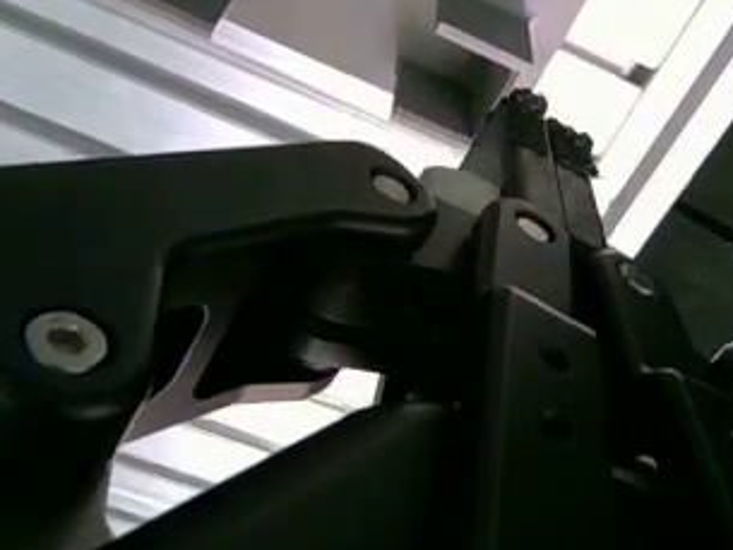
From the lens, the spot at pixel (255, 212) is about 4in away.
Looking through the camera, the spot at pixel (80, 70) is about 14in away.
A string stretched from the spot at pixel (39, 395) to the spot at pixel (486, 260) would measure 2in.
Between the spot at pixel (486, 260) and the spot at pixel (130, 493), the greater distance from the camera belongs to the spot at pixel (130, 493).
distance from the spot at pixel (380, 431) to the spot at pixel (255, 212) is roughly 1in
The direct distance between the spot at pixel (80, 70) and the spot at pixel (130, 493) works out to 9in.
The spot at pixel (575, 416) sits 3in from the camera.
